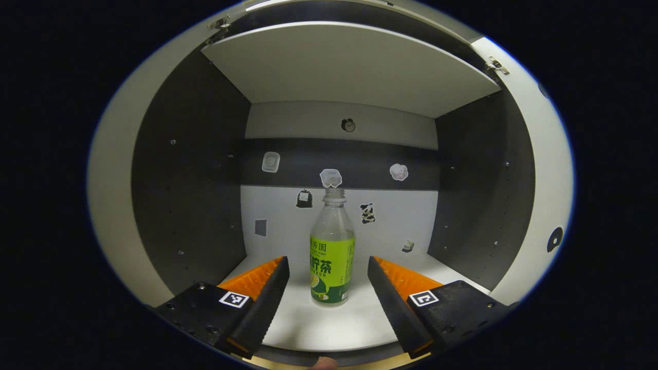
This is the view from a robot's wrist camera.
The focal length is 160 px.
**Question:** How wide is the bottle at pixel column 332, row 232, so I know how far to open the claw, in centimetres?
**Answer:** 5.5cm

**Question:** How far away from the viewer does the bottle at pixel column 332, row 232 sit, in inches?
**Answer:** 7.6in

